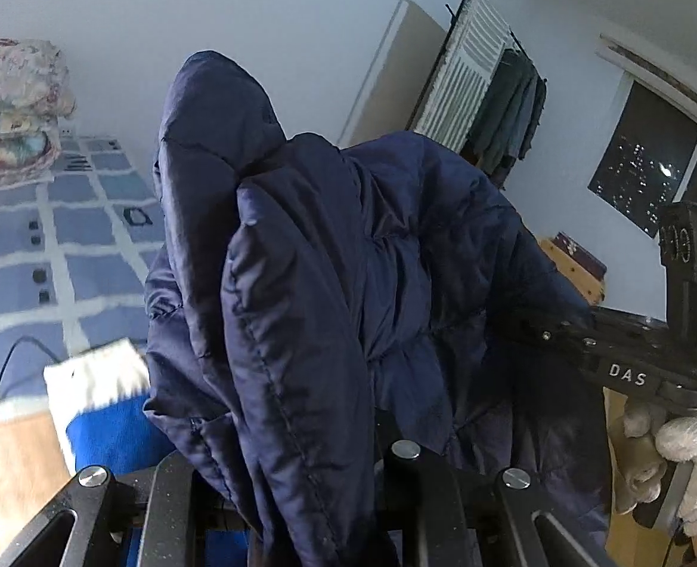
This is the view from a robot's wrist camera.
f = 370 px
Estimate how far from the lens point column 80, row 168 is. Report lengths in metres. Approximately 0.724 m.
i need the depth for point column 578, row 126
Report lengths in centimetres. Looks like 232.4 cm.
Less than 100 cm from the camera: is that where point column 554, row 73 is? No
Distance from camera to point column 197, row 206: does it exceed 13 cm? No
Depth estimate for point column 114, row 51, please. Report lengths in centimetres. Looks like 81.6 cm.
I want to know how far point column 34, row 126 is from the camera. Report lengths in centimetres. Point column 34, row 126 sits about 48.6 cm away.
